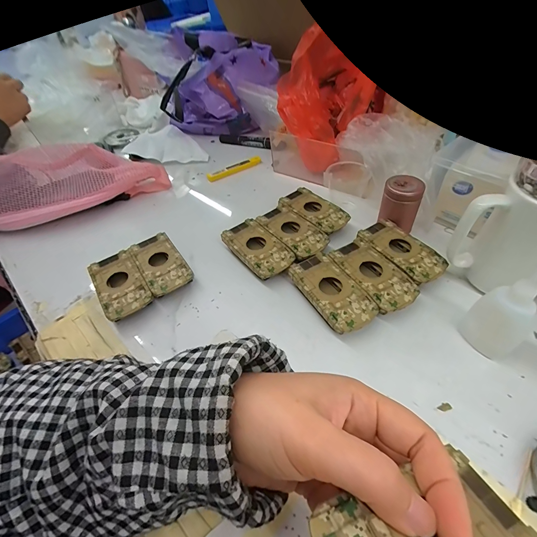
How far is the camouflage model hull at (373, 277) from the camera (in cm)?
32.9
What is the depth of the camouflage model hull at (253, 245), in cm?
37.2
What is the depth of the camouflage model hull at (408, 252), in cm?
34.9
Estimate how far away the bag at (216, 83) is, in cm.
64.4
